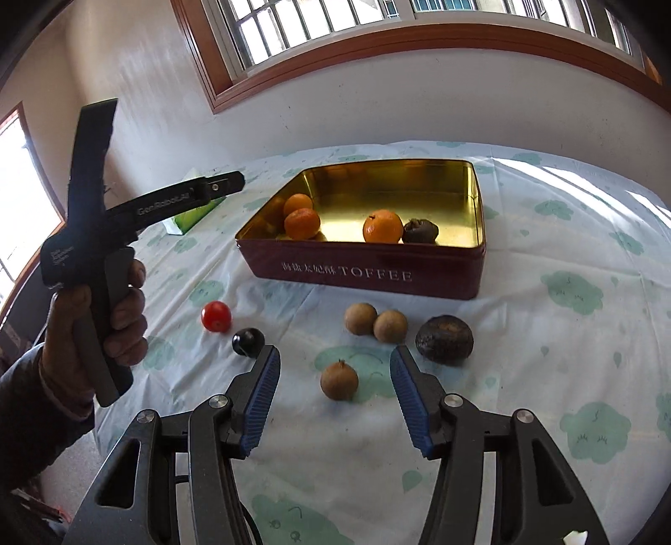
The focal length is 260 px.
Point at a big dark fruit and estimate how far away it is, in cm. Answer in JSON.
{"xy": [444, 339], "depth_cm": 14.3}
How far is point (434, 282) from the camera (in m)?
0.19
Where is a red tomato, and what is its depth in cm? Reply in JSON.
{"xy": [217, 317], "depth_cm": 22.2}
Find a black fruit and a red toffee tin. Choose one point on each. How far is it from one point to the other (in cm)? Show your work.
Black fruit: at (248, 341), depth ≈ 19.3 cm
Red toffee tin: at (364, 274), depth ≈ 20.9 cm
Gap in the image plane ≈ 10.7 cm
Depth gap = 20.9 − 19.3 = 1.6 cm
Distance = √(gap in the image plane² + depth gap²) = √(10.7² + 1.6²) = 10.8 cm
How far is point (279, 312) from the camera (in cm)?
23.0
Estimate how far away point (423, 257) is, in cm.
17.4
